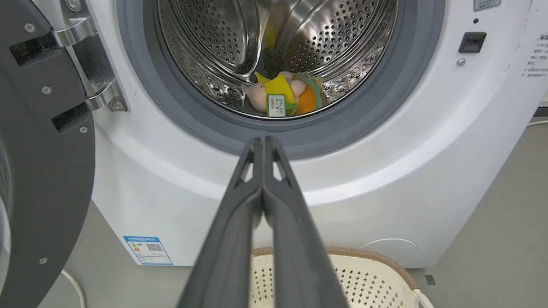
(1) the depth at the plush laundry located at (283,96)? I need it in m.
Solution: 0.534
(2) In this photo, does the spot at (325,145) lie less than 0.6 metres from the point the shot was taken from? Reply YES or NO.
Solution: YES
(3) Looking at this photo, would you say the spot at (433,144) is nearer to the camera than the spot at (542,138)? Reply YES or NO.
Solution: YES
(4) Verify: the spot at (167,255) has smaller depth from the camera than the spot at (193,157). Reply YES or NO.
Solution: NO
